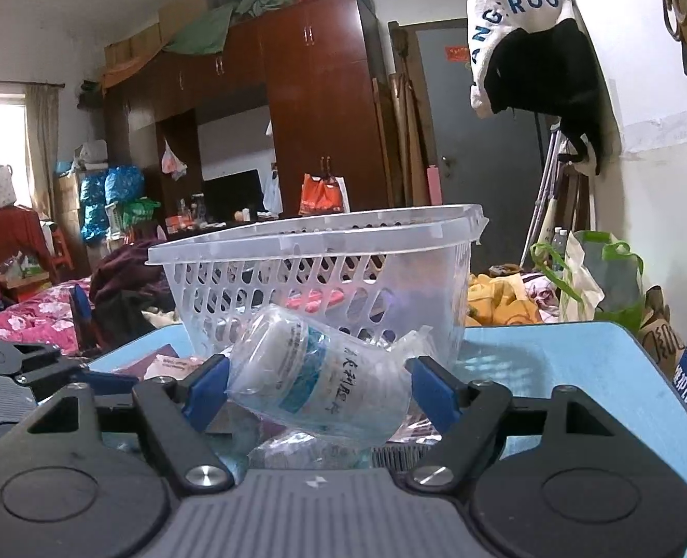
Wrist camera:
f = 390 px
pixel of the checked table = No checked table visible
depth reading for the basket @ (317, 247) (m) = 0.24
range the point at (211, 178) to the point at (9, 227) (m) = 1.95
